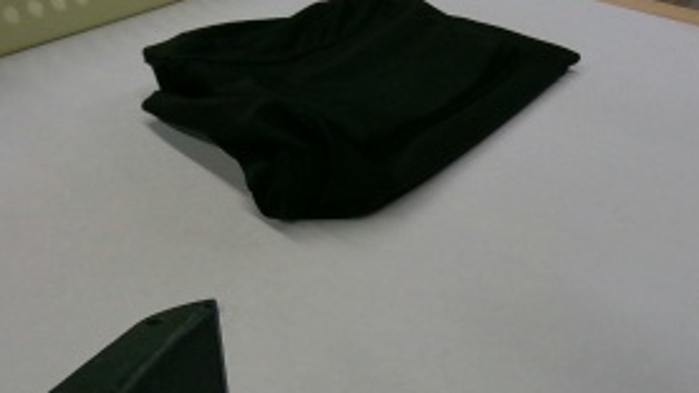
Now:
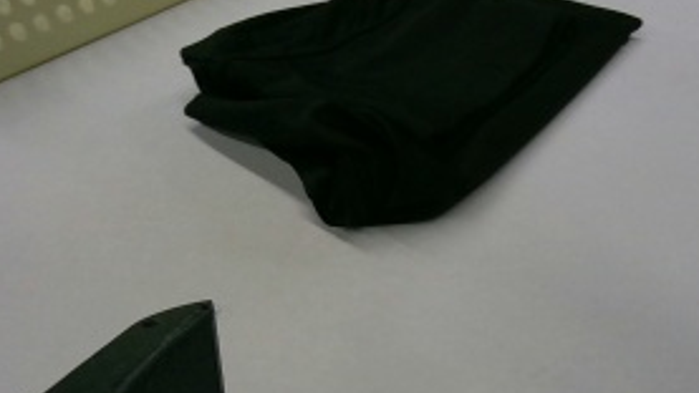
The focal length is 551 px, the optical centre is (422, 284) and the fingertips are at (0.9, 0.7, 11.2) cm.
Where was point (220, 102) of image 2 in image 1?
[177, 98]
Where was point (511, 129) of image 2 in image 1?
[447, 141]
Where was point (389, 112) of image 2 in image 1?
[329, 114]
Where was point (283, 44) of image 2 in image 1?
[244, 51]
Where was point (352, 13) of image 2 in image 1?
[313, 30]
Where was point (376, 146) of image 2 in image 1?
[313, 144]
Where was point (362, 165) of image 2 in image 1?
[298, 160]
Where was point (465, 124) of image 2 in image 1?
[404, 133]
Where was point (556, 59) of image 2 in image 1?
[497, 83]
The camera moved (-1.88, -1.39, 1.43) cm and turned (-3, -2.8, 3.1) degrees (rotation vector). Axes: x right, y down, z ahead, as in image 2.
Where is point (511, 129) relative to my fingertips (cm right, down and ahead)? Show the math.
In image 1: (447, 141)
Lens distortion: small
Without the rotation = (447, 141) rotated by (3, 2.8, -3.1) degrees = (466, 107)
Shift in x = 466 - 511 = -45 px
Pixels from centre = 466 - 422 = 44 px
Depth = (focal length * move right - pixels from centre * move ahead) / shift = (551 * (-1.88) - 44 * 1.43) / (-45) = (-1035.88 - 62.92) / (-45) = -1098.8 / (-45) = 24.4 cm
Right of the camera = (x - centre x) * depth / focal length = (511 - 422) * 24.4 / 551 = 3.9 cm
Down from the camera = (y - centre y) * depth / focal length = (129 - 284) * 24.4 / 551 = -6.9 cm
Offset = (right, down, depth) - fingertips = (3.9, -6.9, 24.4) - (0.9, 0.7, 11.2) = (3.0, -7.6, 13.2) cm
Between the fingers? no
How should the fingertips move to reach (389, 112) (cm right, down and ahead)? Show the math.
In image 1: (329, 114)
Lens distortion: small
Without the rotation = (329, 114) rotated by (3, 2.8, -3.1) degrees = (345, 88)
Shift in x = 345 - 389 = -44 px
Pixels from centre = 345 - 422 = -77 px
Depth = (focal length * move right - pixels from centre * move ahead) / shift = (551 * (-1.88) - (-77) * 1.43) / (-44) = (-1035.88 - (-110.11)) / (-44) = -925.77 / (-44) = 21.0 cm
Right of the camera = (x - centre x) * depth / focal length = (389 - 422) * 21.0 / 551 = -1.3 cm
Down from the camera = (y - centre y) * depth / focal length = (112 - 284) * 21.0 / 551 = -6.6 cm
Offset = (right, down, depth) - fingertips = (-1.3, -6.6, 21.0) - (0.9, 0.7, 11.2) = (-2.2, -7.3, 9.8) cm
Between the fingers? no
